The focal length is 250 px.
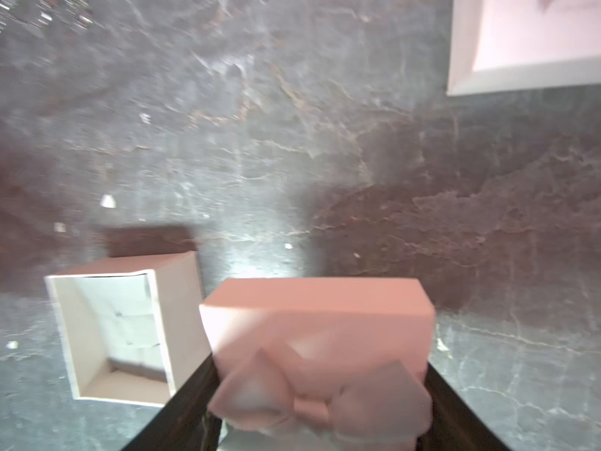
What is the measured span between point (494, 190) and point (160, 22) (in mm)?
196

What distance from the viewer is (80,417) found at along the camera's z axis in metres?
0.212

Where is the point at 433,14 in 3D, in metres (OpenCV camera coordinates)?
(0.061, -0.089, 0.111)

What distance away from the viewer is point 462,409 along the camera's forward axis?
65 millimetres

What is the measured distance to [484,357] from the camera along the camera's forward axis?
126 millimetres

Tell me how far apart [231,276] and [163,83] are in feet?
0.373

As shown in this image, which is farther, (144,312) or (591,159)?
(144,312)

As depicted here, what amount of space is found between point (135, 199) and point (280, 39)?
127mm

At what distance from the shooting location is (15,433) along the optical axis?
236 millimetres

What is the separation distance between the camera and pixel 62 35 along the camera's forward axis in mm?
163

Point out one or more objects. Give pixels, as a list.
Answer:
- pink bowed lid (317,305)

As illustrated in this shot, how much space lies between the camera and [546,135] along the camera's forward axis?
0.349 feet

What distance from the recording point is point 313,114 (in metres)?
0.131

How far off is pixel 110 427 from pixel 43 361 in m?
0.074

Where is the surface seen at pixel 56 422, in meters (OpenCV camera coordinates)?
(-0.201, 0.152, 0.220)

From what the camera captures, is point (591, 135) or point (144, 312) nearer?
point (591, 135)

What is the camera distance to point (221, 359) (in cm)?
8.5

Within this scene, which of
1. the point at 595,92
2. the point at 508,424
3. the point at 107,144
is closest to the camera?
the point at 595,92
